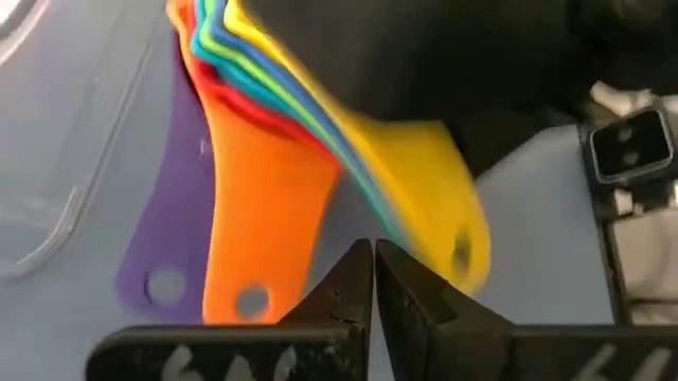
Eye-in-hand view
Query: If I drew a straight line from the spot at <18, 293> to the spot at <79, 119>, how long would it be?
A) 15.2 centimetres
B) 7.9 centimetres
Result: B
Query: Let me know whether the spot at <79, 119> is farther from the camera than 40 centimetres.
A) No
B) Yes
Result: A
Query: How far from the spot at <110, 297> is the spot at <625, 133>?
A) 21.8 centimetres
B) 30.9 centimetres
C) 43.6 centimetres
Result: B
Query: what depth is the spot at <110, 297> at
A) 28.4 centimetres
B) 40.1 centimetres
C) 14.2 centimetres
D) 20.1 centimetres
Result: C
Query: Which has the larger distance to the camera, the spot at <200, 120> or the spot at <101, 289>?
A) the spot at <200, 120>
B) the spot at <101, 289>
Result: A
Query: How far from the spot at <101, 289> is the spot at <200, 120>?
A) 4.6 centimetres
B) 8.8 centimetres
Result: B
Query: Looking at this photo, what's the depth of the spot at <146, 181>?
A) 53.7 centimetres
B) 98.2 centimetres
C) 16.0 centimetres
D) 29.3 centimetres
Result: C
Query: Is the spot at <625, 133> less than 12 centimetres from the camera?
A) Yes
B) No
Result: B
